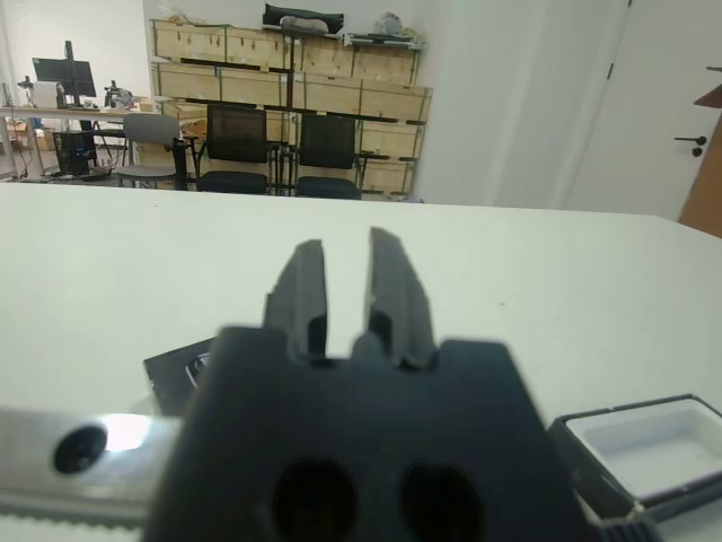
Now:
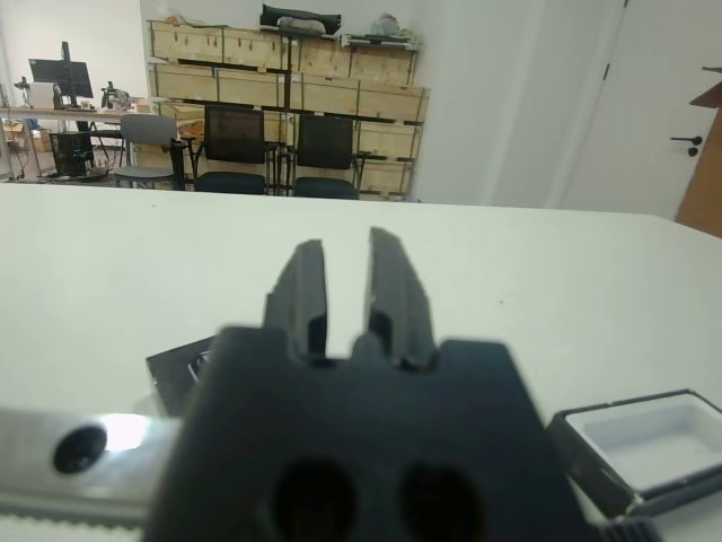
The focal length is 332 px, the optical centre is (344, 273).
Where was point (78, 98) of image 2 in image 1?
[81, 97]
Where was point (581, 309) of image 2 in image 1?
[583, 312]
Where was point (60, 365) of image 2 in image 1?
[58, 366]
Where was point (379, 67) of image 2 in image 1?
[382, 66]
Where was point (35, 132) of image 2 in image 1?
[38, 131]
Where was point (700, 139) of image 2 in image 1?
[704, 139]
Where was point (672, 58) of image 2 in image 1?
[677, 58]
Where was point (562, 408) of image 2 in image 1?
[562, 413]
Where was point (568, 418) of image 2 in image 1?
[568, 423]
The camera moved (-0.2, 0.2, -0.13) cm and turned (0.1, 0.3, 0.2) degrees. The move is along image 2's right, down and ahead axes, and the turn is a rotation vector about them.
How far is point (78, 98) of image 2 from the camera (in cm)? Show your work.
Match in image 1: (81, 97)
Lens distortion: small
Without the rotation = (81, 97) rotated by (-0.1, -0.3, -0.2) degrees = (78, 98)
Shift in x = 78 - 78 = 0 px, too small to triangulate
Depth: about 267.5 cm
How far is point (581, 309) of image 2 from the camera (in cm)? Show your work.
Match in image 1: (583, 312)
Lens distortion: small
Without the rotation = (583, 312) rotated by (-0.1, -0.3, -0.2) degrees = (581, 312)
Shift in y = 312 - 309 = 3 px, too small to triangulate
Depth: about 34.8 cm
